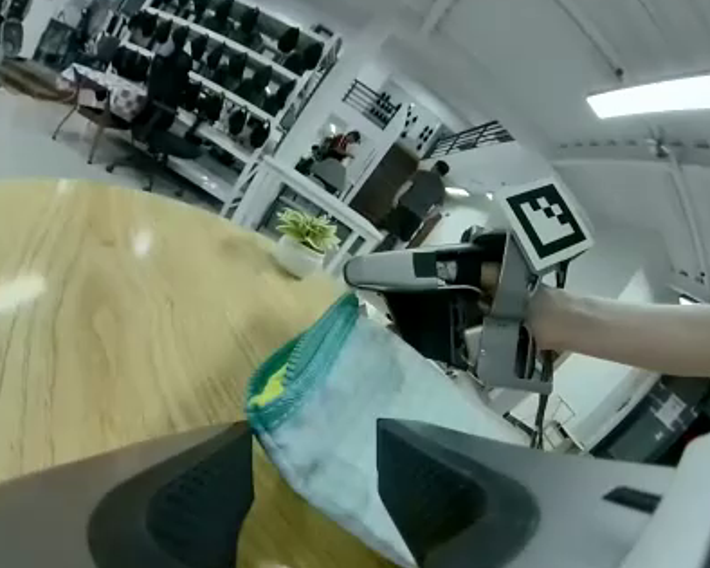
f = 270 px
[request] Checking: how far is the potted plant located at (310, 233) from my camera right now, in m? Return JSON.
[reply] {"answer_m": 0.306}
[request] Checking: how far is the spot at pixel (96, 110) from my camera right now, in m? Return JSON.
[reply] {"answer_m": 1.477}
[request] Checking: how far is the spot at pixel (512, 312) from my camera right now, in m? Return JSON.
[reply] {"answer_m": 0.185}
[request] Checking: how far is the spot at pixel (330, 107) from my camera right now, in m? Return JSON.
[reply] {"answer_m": 2.610}
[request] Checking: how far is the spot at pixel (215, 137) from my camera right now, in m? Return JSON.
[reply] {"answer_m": 2.130}
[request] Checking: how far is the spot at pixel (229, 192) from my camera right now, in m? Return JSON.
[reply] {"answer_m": 2.519}
